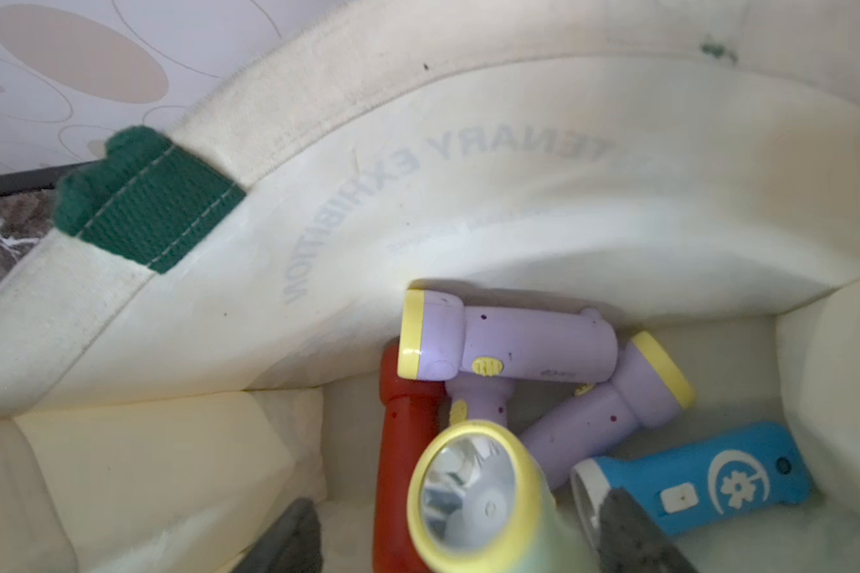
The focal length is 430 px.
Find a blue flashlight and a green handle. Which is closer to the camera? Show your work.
Blue flashlight: pixel (714, 481), depth ~ 22.1 cm
Green handle: pixel (144, 200), depth ~ 12.5 cm
Depths: 12.5 < 22.1
Closer to the camera: green handle
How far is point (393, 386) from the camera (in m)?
0.27
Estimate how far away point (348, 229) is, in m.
0.18
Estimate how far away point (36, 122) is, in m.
0.41
